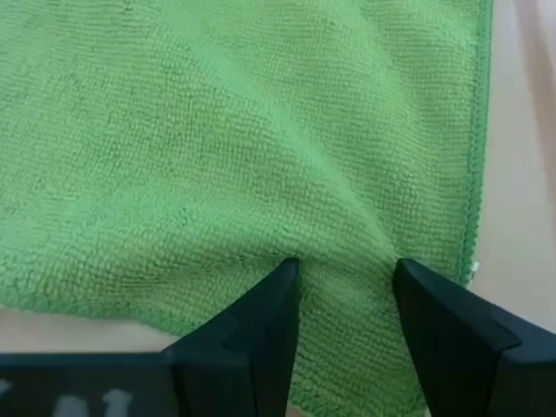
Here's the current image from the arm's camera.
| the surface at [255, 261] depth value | 107 mm |
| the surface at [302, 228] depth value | 107 mm |
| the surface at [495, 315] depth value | 66 mm |
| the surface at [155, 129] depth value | 123 mm |
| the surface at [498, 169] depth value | 116 mm |
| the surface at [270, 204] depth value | 111 mm |
